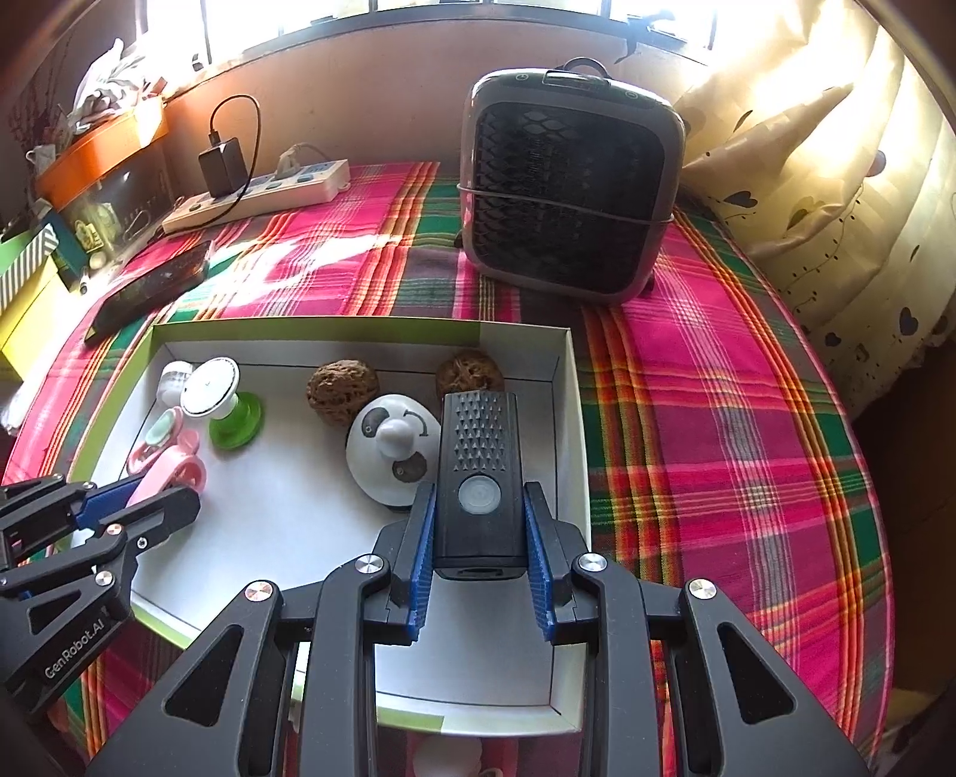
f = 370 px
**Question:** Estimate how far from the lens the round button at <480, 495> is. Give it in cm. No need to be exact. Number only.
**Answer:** 11

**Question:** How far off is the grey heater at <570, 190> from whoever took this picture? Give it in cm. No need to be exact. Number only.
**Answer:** 16

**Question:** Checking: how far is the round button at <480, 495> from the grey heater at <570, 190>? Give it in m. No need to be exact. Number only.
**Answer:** 0.15

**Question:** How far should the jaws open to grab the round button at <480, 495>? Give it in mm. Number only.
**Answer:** 13

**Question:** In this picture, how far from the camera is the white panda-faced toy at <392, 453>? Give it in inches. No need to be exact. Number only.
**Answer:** 5

